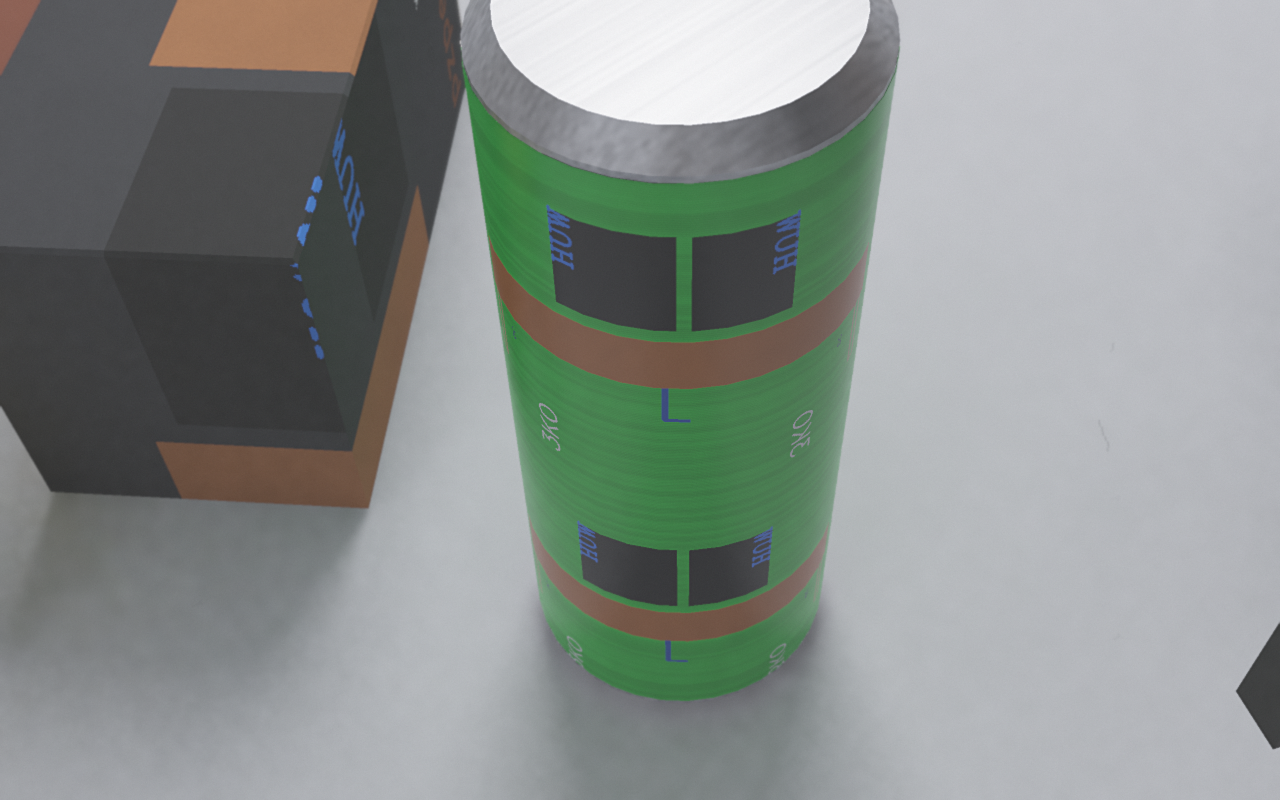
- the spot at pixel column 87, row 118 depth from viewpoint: 0.259 m.
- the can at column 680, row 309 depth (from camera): 0.179 m.
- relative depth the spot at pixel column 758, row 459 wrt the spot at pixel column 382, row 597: -0.073 m.
